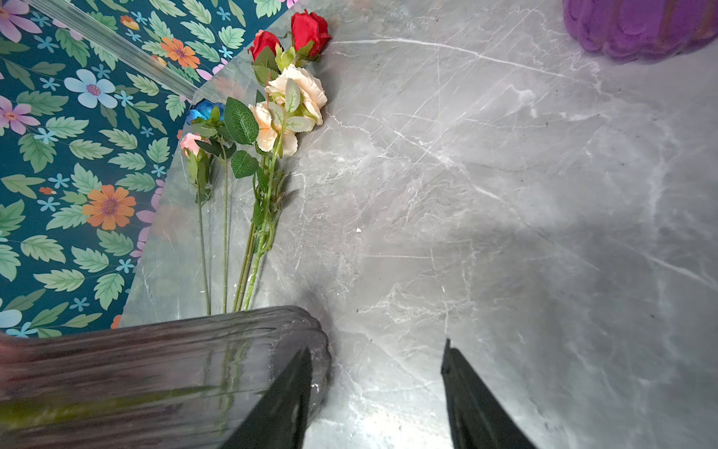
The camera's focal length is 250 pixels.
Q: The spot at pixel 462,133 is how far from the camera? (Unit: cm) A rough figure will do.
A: 21 cm
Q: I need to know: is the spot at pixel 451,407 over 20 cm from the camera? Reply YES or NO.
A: NO
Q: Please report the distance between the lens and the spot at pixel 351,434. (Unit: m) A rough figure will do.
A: 0.20 m
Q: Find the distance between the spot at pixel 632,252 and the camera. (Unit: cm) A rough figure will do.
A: 13 cm
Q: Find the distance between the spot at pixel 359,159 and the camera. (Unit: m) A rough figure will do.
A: 0.28 m
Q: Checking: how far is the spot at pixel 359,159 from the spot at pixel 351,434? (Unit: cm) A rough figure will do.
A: 23 cm
